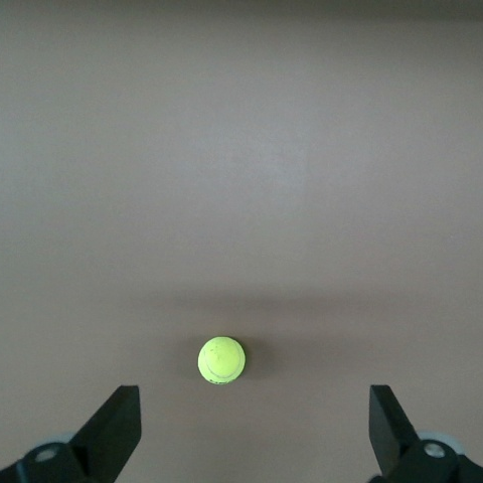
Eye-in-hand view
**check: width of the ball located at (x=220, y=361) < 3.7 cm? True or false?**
False

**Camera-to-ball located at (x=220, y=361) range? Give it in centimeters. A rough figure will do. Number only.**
53

